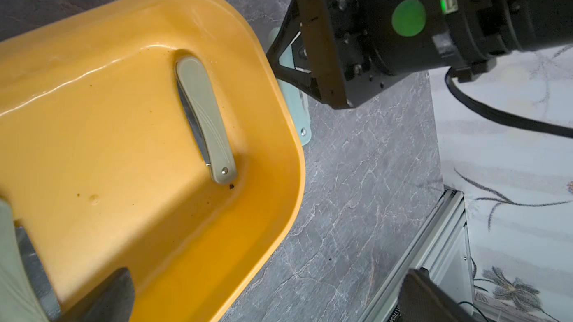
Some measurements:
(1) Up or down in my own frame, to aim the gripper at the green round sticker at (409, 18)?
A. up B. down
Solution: A
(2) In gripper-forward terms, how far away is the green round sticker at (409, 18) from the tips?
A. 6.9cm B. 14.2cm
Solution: A
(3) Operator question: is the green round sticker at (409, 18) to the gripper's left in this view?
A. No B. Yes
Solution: A
